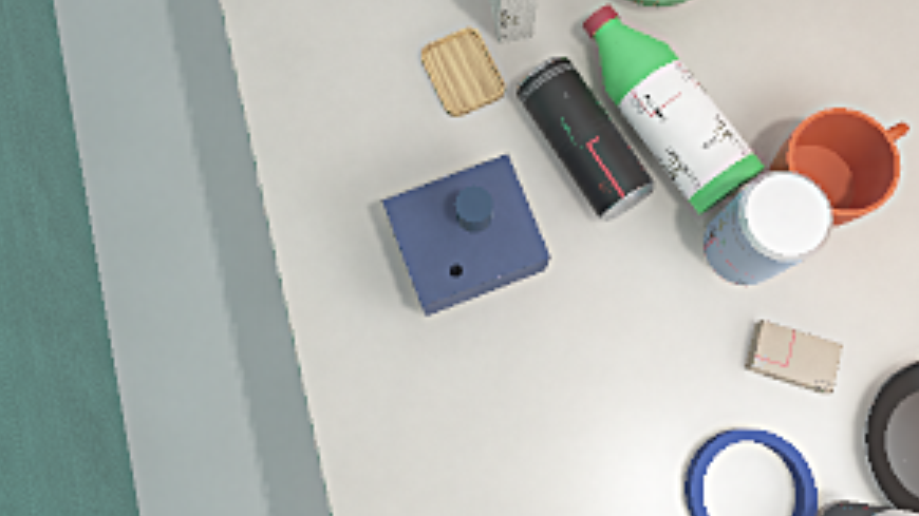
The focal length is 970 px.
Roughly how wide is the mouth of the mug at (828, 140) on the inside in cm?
approximately 7.8 cm

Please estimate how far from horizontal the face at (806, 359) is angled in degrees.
approximately 0°

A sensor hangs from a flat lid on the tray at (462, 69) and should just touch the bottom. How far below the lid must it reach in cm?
approximately 0.8 cm

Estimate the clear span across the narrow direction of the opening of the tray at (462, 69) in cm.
approximately 5.1 cm

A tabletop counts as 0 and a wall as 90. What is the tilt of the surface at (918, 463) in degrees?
approximately 0°

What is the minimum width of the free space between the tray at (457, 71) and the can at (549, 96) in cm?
approximately 1.4 cm

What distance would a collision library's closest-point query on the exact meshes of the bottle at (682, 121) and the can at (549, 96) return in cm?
approximately 1.1 cm

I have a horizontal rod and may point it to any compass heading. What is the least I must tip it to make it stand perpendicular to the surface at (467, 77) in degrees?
approximately 90°

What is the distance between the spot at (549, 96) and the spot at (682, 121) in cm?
approximately 10.7 cm

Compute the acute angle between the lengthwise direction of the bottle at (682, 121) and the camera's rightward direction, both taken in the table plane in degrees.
approximately 56°

